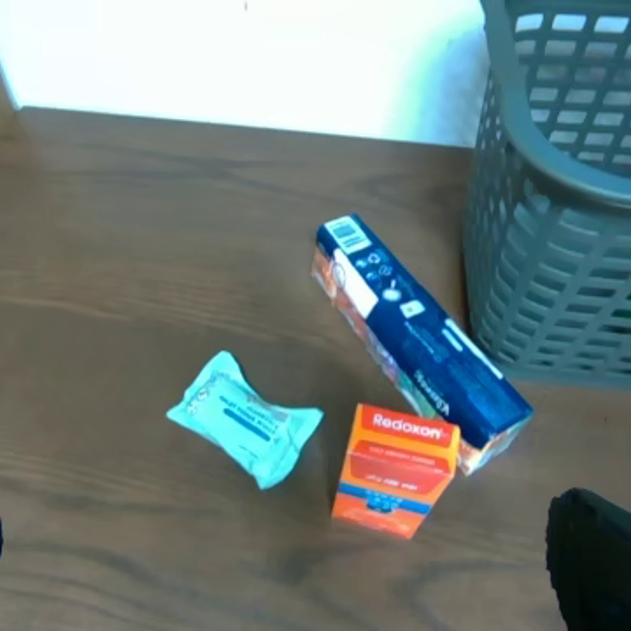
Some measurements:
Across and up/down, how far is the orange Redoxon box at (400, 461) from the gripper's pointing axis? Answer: 8.4cm to the right and 17.3cm down.
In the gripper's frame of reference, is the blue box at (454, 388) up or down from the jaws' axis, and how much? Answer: 18.9cm down.
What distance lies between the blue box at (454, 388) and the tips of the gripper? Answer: 40.5cm.
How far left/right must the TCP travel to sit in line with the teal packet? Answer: 0.9cm to the left.
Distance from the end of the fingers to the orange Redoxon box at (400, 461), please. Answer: 28.9cm.
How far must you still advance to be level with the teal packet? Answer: 32.4cm.
